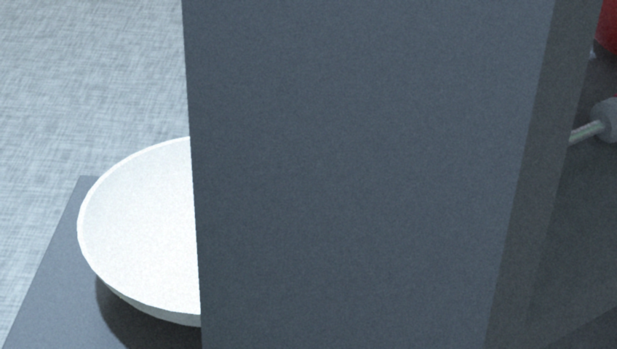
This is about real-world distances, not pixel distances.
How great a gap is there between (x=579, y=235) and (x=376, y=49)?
104 mm

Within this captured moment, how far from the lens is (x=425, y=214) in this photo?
0.28 metres

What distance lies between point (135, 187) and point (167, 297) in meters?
0.09

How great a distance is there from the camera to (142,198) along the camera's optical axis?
634mm

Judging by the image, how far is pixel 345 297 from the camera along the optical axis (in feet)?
1.12

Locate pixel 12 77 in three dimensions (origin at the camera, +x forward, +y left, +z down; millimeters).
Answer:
(2114, 663, -218)

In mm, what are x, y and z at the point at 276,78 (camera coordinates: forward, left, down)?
(329, 11, -33)

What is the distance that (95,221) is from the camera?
595 millimetres

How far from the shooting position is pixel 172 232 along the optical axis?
635mm

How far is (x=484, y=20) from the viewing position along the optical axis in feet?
0.75

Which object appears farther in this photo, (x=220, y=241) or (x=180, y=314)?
(x=180, y=314)

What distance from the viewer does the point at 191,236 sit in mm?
634

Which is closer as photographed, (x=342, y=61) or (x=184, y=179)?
(x=342, y=61)

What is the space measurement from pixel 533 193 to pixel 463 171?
0.067ft

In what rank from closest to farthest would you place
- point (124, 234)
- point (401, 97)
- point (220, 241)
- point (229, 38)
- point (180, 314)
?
point (401, 97), point (229, 38), point (220, 241), point (180, 314), point (124, 234)

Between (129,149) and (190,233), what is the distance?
1.31 metres

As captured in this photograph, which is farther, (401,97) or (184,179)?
(184,179)

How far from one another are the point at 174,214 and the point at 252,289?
240 mm

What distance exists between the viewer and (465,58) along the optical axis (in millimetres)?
240

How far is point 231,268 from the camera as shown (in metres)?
0.43

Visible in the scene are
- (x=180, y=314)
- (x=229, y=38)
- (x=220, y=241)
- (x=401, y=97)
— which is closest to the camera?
(x=401, y=97)

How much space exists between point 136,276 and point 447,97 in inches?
15.02

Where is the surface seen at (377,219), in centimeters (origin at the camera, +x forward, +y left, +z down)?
(30.3, -2.2, 1.4)
